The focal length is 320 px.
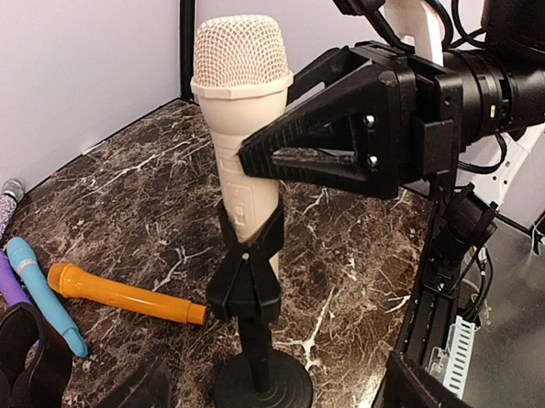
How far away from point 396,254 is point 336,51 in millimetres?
426

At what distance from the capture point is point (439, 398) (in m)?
0.060

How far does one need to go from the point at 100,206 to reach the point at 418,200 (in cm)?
62.9

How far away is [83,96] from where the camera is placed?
0.572m

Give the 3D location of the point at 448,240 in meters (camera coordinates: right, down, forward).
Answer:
(0.294, 0.060, 0.469)

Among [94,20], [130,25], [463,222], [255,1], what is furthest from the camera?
[255,1]

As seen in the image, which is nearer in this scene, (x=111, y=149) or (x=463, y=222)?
(x=463, y=222)

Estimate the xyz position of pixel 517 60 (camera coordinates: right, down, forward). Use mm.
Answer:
(145, -86, 134)

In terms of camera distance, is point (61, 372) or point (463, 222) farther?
point (463, 222)

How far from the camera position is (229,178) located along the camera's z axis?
169 millimetres

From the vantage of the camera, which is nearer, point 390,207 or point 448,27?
point 448,27

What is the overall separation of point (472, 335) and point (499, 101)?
1.360 feet

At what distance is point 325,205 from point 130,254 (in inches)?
13.65

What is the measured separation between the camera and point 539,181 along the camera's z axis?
52.6cm

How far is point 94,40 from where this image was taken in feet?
1.734

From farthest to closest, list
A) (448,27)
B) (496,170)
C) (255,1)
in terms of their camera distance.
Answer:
(255,1)
(496,170)
(448,27)

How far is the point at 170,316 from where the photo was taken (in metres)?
0.369

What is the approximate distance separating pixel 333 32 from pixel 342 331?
1.887 feet

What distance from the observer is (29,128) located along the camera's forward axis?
48.2cm

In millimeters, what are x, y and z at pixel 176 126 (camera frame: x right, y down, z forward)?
(-228, -184, 713)

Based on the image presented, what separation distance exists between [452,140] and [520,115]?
2.82 inches

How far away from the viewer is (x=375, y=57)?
138 millimetres

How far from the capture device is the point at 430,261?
48.8 centimetres
